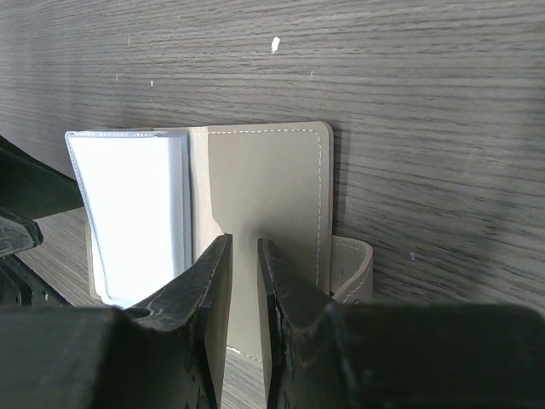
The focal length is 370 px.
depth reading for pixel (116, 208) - 0.183 m.
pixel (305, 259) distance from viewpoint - 0.141 m.
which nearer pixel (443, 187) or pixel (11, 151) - Pixel (443, 187).
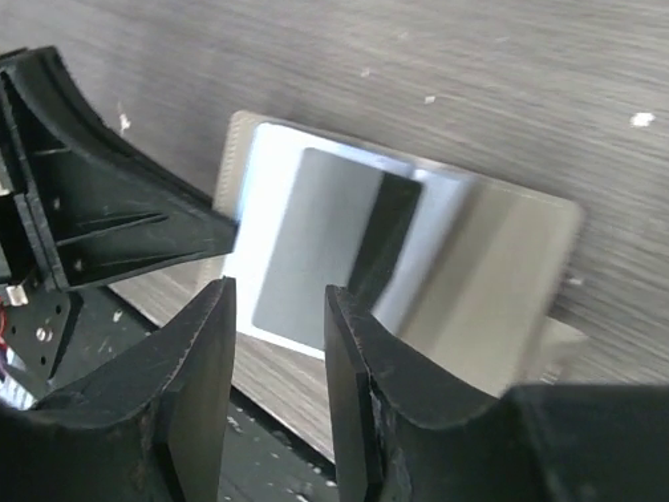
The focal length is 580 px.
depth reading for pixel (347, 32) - 0.268 m.
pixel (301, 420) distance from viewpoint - 0.287 m.
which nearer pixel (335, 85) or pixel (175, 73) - Pixel (335, 85).
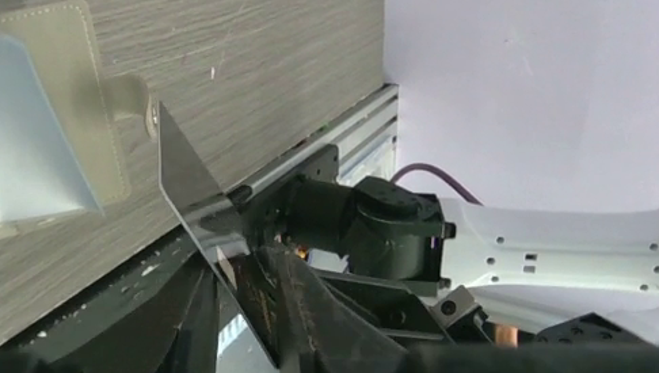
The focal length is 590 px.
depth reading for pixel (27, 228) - 0.283 m.
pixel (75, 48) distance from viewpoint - 0.244 m.
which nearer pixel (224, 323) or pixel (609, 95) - Pixel (224, 323).
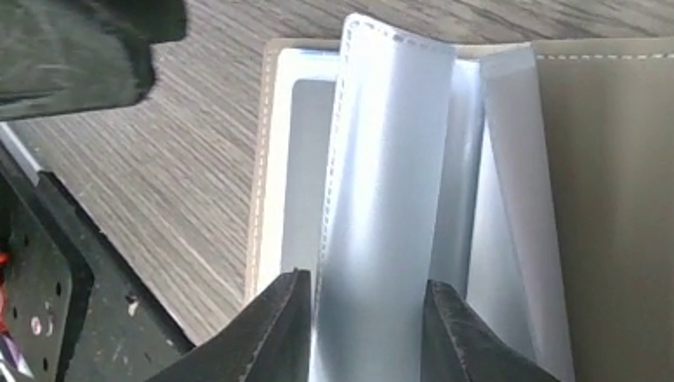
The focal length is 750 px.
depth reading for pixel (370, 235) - 0.136 m.
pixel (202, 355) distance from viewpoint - 0.101 m.
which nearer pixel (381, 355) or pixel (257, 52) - Pixel (381, 355).
